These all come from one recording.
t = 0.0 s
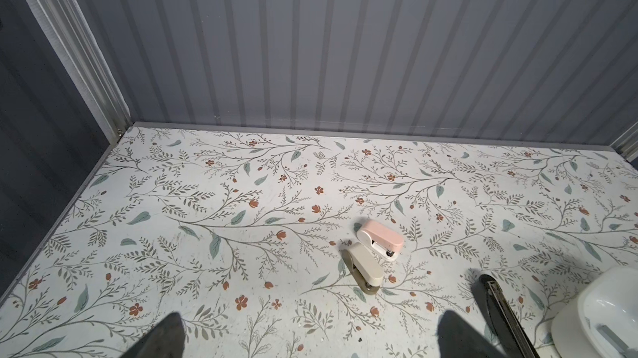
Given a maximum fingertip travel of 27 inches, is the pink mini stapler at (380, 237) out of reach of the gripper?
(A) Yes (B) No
B
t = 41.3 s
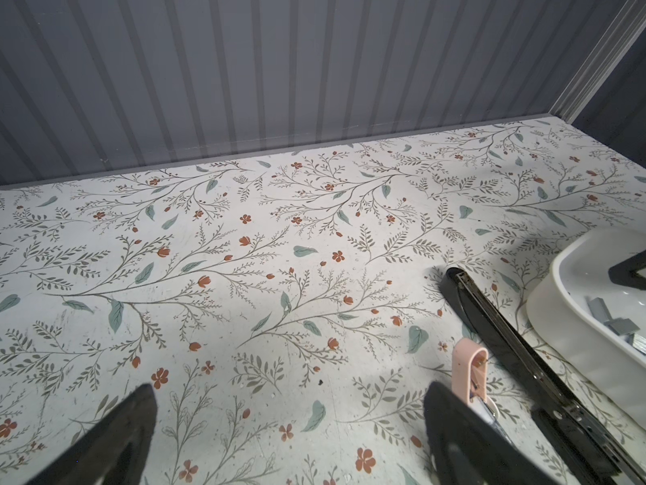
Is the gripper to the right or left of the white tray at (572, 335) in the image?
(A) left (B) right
A
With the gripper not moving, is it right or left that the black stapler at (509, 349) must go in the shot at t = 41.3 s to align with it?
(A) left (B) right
A
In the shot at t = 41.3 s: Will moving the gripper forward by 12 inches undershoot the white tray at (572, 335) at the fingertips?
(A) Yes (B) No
B
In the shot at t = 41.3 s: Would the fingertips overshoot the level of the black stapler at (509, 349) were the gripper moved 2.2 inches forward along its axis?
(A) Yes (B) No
B
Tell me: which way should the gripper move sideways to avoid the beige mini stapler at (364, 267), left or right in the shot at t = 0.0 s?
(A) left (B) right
A
